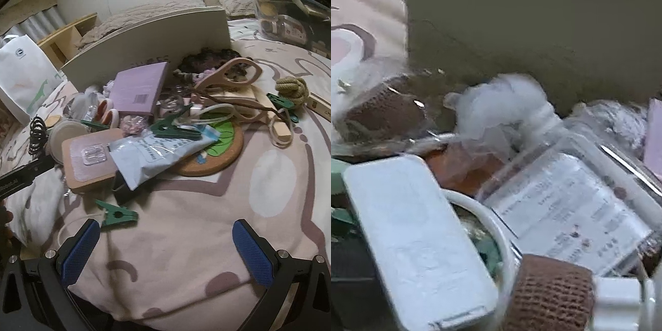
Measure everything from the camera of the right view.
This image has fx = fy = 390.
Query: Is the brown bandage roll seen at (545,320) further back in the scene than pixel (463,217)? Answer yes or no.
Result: No.
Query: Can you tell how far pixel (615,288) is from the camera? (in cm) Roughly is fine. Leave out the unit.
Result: 12
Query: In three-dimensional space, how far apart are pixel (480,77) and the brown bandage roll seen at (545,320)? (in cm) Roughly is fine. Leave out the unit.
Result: 15
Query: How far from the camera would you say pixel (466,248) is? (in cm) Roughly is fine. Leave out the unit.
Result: 15
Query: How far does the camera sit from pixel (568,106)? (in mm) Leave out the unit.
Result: 236
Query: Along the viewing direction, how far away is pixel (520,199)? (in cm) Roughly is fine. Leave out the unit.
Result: 18
